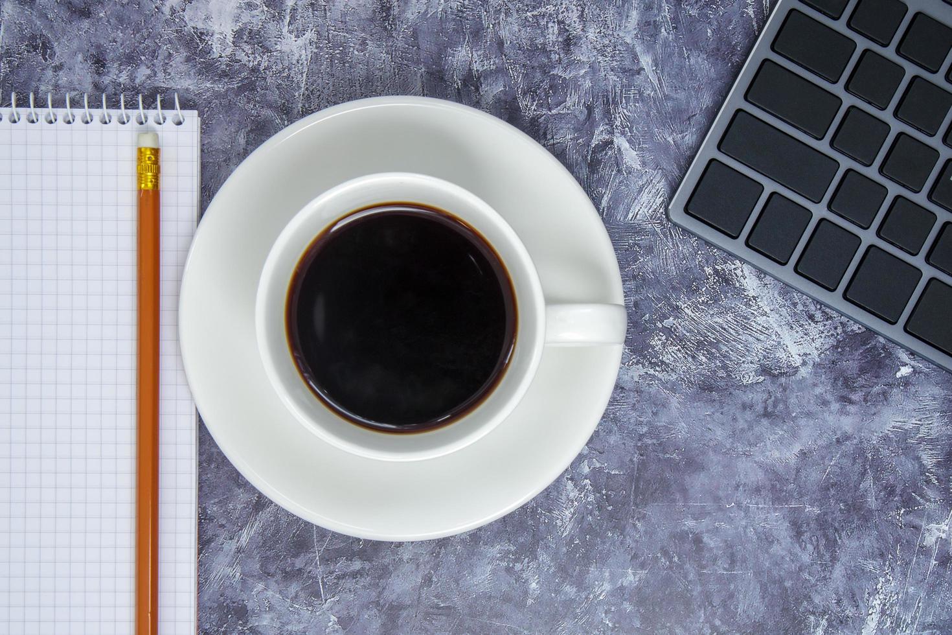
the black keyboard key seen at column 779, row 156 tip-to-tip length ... 41 millimeters
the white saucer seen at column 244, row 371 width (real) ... 139 millimeters
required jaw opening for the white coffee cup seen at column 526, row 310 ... 106 millimeters
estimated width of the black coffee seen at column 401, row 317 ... 72 millimeters
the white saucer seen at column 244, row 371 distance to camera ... 283 millimeters
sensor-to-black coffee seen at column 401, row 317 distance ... 284 millimeters
